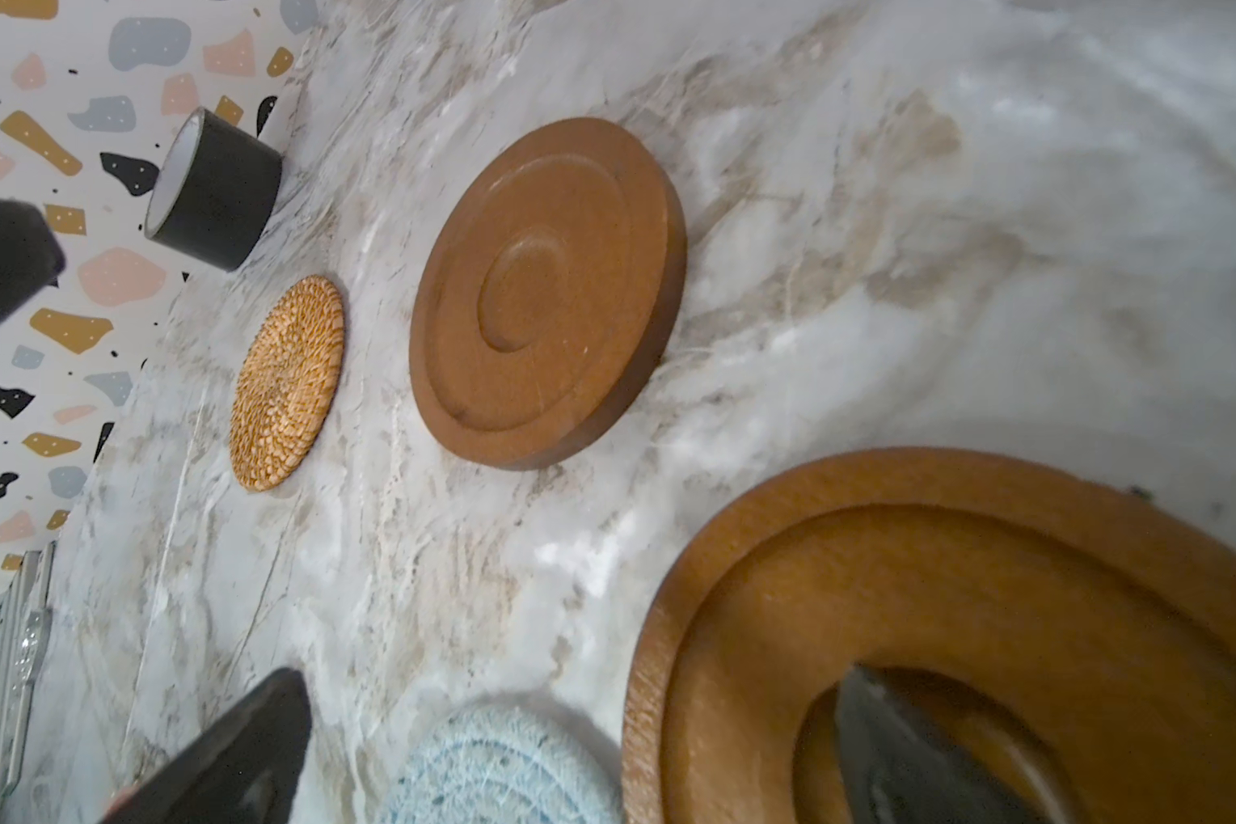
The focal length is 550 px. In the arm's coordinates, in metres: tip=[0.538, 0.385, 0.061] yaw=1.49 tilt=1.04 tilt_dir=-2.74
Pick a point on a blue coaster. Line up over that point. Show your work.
Blue coaster: at (500, 801)
Spot straight below the gripper: (650, 684)
Error right in the picture ≈ -0.048 m
Error up in the picture ≈ -0.026 m
Picture right, in the arm's axes = (cos(yaw), sin(yaw)) = (cos(1.49), sin(1.49)) = (0.081, 0.997)
Picture up, in the arm's axes = (-sin(yaw), cos(yaw)) = (-0.997, 0.081)
Move = error right · picture right + error up · picture up = -0.048 · (0.081, 0.997) + (-0.026) · (-0.997, 0.081) = (0.022, -0.050) m
Target = tip + move = (0.538, 0.385) + (0.022, -0.050) = (0.560, 0.335) m
Distance to move = √(0.022² + (-0.050)²) = 0.055 m
Lined up already (within 0.02 m)? 0.055 ≥ 0.02, so no
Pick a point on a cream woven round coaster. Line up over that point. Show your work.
Cream woven round coaster: at (290, 370)
Spot straight below the gripper: (650, 684)
Error right in the picture ≈ -0.200 m
Error up in the picture ≈ 0.124 m
Picture right, in the arm's axes = (cos(yaw), sin(yaw)) = (cos(1.49), sin(1.49)) = (0.081, 0.997)
Picture up, in the arm's axes = (-sin(yaw), cos(yaw)) = (-0.997, 0.081)
Move = error right · picture right + error up · picture up = -0.200 · (0.081, 0.997) + 0.124 · (-0.997, 0.081) = (-0.140, -0.189) m
Target = tip + move = (0.538, 0.385) + (-0.140, -0.189) = (0.398, 0.196) m
Distance to move = √((-0.140)² + (-0.189)²) = 0.235 m
Lined up already (within 0.02 m)? 0.235 ≥ 0.02, so no
